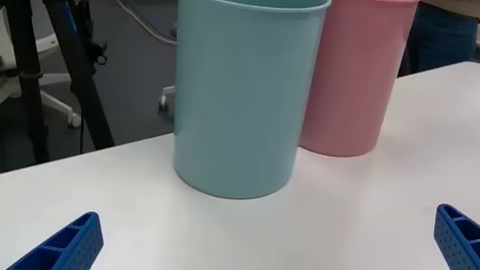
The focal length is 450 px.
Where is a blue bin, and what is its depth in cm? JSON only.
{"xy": [246, 63], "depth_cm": 39.4}
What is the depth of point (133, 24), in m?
3.294
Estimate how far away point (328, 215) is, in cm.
46.8
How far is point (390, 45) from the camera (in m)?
0.518
